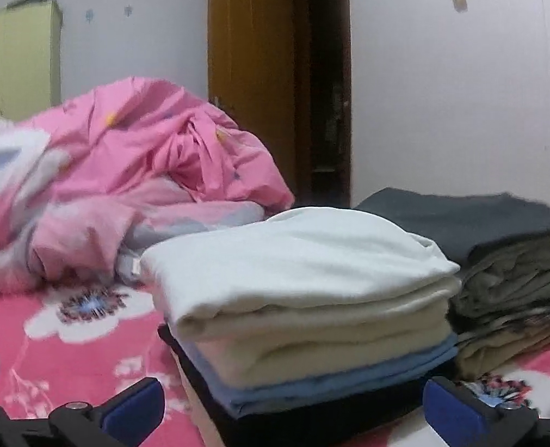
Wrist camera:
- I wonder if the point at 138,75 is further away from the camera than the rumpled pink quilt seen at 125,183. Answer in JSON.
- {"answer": true}
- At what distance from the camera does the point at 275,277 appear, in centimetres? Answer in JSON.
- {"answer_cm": 28}
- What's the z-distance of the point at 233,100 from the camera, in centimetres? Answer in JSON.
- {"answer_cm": 239}
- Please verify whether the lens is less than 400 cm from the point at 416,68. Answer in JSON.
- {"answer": true}
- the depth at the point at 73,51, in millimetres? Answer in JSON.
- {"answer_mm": 2227}
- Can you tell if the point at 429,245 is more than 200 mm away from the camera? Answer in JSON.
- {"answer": true}
